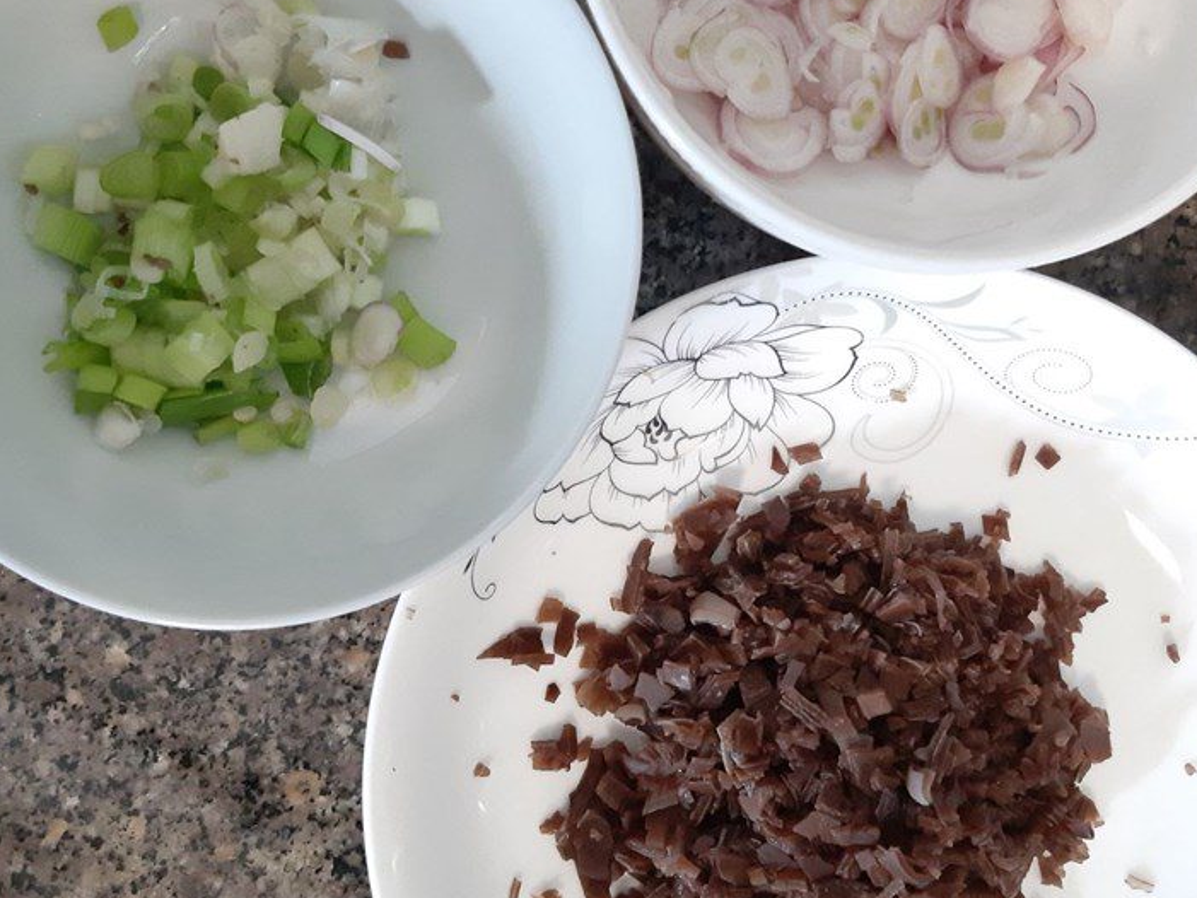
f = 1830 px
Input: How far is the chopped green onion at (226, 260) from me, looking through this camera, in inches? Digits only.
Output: 12.1
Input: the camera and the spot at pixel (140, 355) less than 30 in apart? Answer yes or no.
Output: Yes
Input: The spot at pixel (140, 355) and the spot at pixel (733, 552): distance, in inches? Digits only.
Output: 4.3
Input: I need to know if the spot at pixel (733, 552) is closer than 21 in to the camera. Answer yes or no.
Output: Yes
